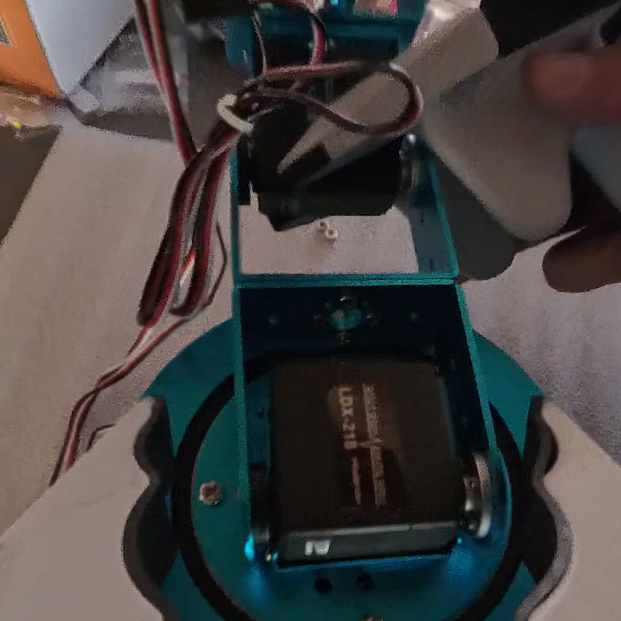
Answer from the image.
Is the spot at (362, 548) located more distant from the camera compared to the spot at (430, 201)?
a. Yes
b. No
=> b
How far is the spot at (140, 142) from me, looking through this camera?
a. 4.2 cm
b. 33.7 cm
c. 16.8 cm
d. 8.4 cm
=> b
Which is at a greater distance from the camera, the spot at (345, 329) or the spot at (605, 139)?
a. the spot at (605, 139)
b. the spot at (345, 329)
=> a
what is distance of the spot at (498, 212) to the camera
a. 18.2 cm
b. 12.9 cm
c. 9.2 cm
d. 6.5 cm
=> a
